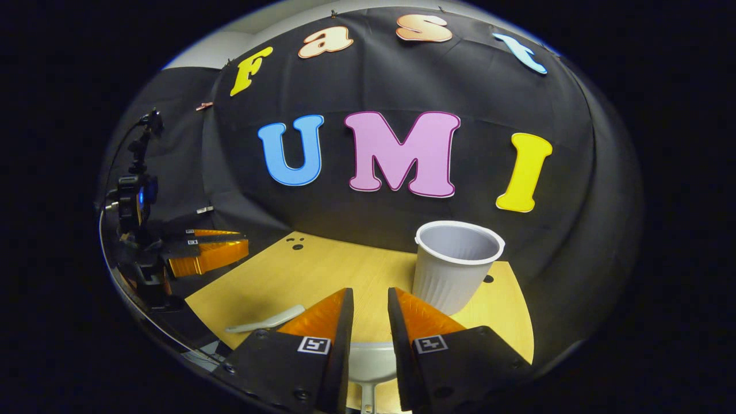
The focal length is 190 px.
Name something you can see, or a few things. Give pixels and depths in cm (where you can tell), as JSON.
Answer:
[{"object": "broom", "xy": [285, 317], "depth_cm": 35.0}, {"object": "dustpan", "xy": [371, 362]}]

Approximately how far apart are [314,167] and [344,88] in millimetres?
351

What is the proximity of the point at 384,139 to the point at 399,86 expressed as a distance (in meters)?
0.205

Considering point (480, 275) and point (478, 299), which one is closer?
point (480, 275)

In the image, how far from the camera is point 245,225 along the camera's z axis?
32.73 inches

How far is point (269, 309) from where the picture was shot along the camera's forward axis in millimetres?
411

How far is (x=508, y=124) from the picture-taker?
37.1 cm

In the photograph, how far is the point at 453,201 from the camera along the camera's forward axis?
0.563 metres

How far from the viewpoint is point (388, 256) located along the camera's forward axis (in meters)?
0.743

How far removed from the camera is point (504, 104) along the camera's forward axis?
342 millimetres

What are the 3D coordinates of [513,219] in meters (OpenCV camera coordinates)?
(0.502, 0.033, 0.498)

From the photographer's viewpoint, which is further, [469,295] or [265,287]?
[265,287]

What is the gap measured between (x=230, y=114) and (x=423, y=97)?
0.918 meters

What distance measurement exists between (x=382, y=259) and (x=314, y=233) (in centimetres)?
36.7

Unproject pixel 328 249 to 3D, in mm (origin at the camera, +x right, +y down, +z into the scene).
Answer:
(-181, 191, 792)

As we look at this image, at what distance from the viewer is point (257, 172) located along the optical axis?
74.0 cm

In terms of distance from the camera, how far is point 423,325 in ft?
0.307
